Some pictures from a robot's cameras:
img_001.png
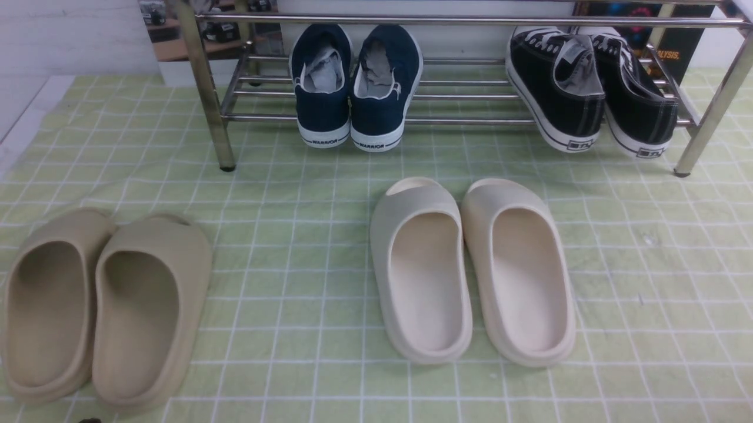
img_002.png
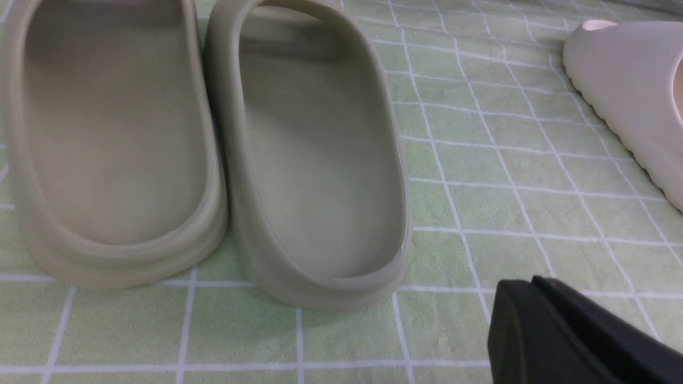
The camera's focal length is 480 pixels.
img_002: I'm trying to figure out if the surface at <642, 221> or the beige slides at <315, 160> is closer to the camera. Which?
beige slides at <315, 160>
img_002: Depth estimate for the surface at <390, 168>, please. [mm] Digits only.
256
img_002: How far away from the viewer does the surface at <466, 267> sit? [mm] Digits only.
261
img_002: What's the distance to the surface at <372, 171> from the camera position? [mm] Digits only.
260
